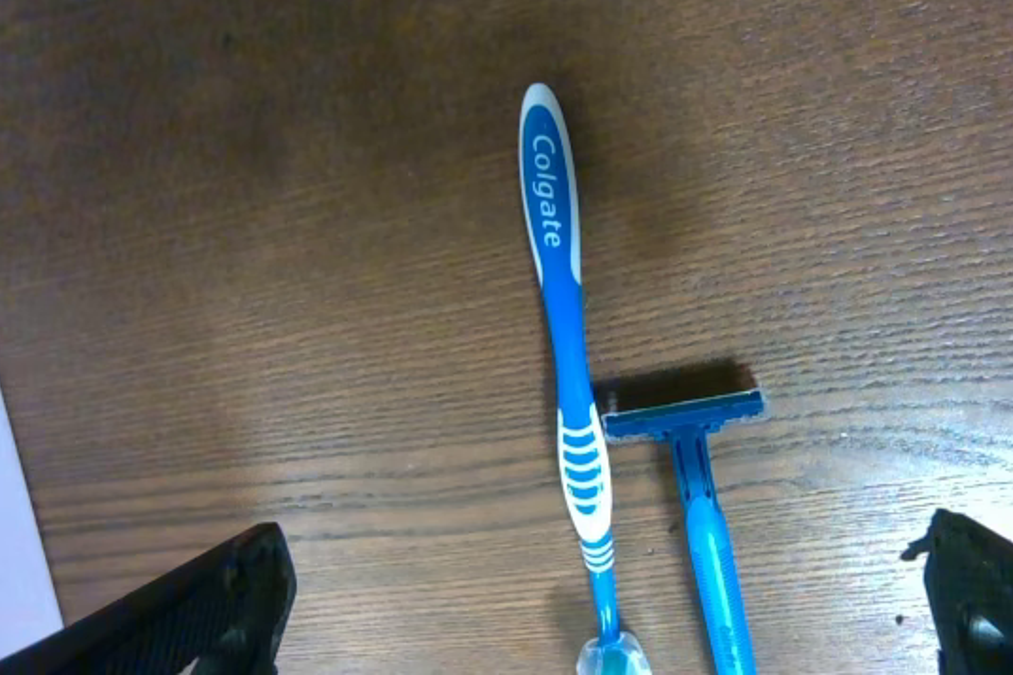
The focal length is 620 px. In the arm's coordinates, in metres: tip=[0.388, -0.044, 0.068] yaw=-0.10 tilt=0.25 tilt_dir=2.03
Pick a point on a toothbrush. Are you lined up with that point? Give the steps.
Toothbrush: at (586, 488)
Going straight down, the gripper lands at: (619, 413)
Offset right in the picture ≈ -0.008 m
Offset up in the picture ≈ -0.020 m
Picture right, in the arm's axes = (cos(yaw), sin(yaw)) = (cos(-0.10), sin(-0.10)) = (0.995, -0.100)
Picture up, in the arm's axes = (-sin(yaw), cos(yaw)) = (0.100, 0.995)
Move = offset right · picture right + offset up · picture up = -0.008 · (0.995, -0.100) + (-0.020) · (0.100, 0.995) = (-0.010, -0.019) m
New position = tip + move = (0.388, -0.044) + (-0.010, -0.019) = (0.378, -0.063) m
Distance to move = √((-0.010)² + (-0.019)²) = 0.021 m
Lined up (within 0.02 m)? 0.021 ≥ 0.02, so no
